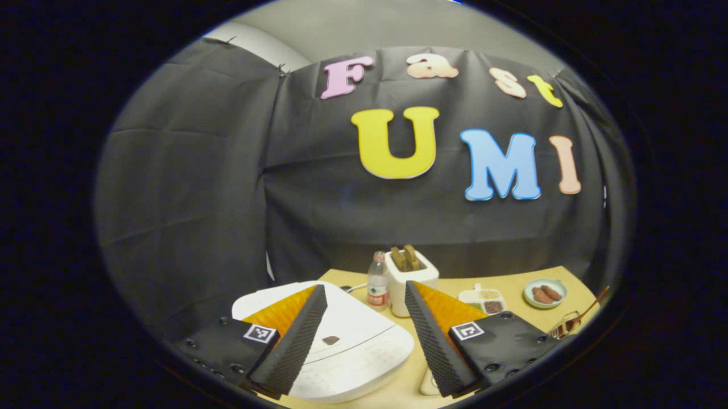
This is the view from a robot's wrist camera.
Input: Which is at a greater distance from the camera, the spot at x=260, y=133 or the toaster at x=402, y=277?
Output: Ranking the spot at x=260, y=133 and the toaster at x=402, y=277 by depth, the farther comes out as the spot at x=260, y=133.
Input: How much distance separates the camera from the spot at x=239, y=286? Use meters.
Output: The estimated depth of the spot at x=239, y=286 from the camera is 0.529m.
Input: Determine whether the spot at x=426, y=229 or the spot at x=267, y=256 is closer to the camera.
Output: For the spot at x=426, y=229 versus the spot at x=267, y=256, closer to the camera is the spot at x=426, y=229.
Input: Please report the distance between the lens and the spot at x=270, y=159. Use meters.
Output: From the viewpoint of this photo, the spot at x=270, y=159 is 0.740m away.
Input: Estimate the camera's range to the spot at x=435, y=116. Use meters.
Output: The distance between the lens and the spot at x=435, y=116 is 0.497m.
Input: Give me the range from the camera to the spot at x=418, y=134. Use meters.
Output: The estimated depth of the spot at x=418, y=134 from the camera is 0.521m.
